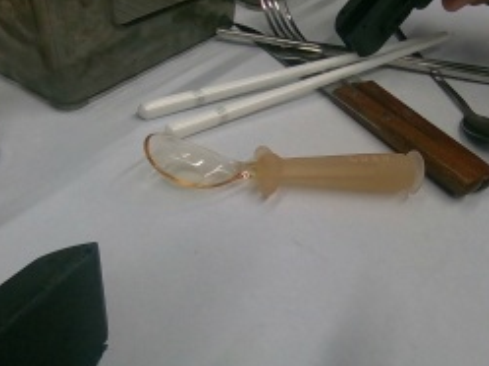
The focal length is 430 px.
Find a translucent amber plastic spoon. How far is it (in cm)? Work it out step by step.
Position in the image: (191, 166)
Opposite edges: (151, 160), (423, 180)
Apparent span = sqrt((423 - 151)^2 + (180 - 160)^2) = 273 px
Real span: about 12.7 cm
Depth = focal length * real span / apparent span = 430 * 12.7 / 273 = 20.0 cm
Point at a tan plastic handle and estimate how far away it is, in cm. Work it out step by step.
Position in the image: (374, 172)
Opposite edges: (256, 172), (423, 172)
Apparent span = 423 - 256 = 167 px
Real span: about 7.9 cm
Depth = focal length * real span / apparent span = 430 * 7.9 / 167 = 20.3 cm
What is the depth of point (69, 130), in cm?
20.1
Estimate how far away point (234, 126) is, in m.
0.225
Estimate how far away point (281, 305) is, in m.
0.157
